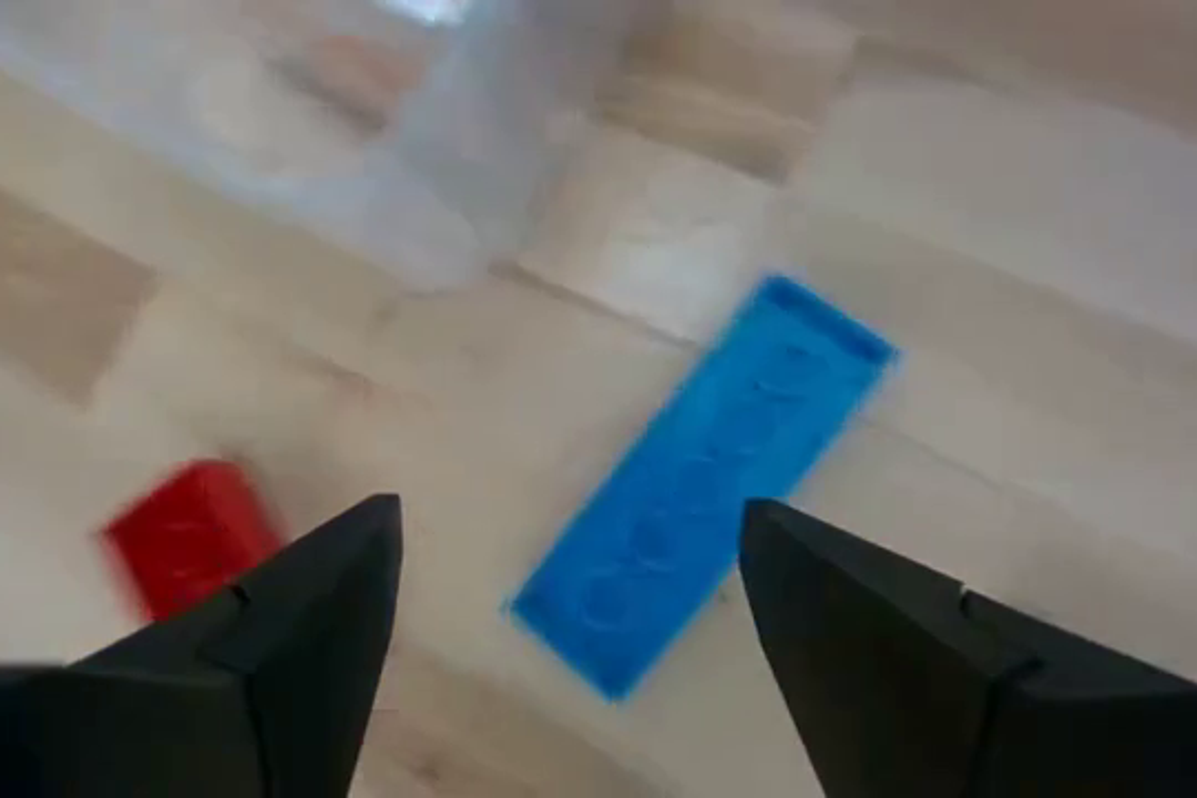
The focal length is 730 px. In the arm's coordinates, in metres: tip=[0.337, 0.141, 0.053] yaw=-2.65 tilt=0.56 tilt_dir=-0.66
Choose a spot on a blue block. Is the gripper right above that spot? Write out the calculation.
Blue block: at (635, 566)
Spot straight below the gripper: (613, 521)
Offset right in the picture ≈ 0.004 m
Offset up in the picture ≈ -0.009 m
Picture right, in the arm's axes = (cos(yaw), sin(yaw)) = (cos(-2.65), sin(-2.65)) = (-0.882, -0.472)
Picture up, in the arm's axes = (-sin(yaw), cos(yaw)) = (0.472, -0.882)
Move = offset right * picture right + offset up * picture up = 0.004 * (-0.882, -0.472) + (-0.009) * (0.472, -0.882) = (-0.008, 0.006) m
Goal = tip + move = (0.337, 0.141) + (-0.008, 0.006) = (0.329, 0.147) m
Distance to move = sqrt((-0.008)^2 + 0.006^2) = 0.010 m
Lined up (within 0.02 m)? 0.010 < 0.02, so yes
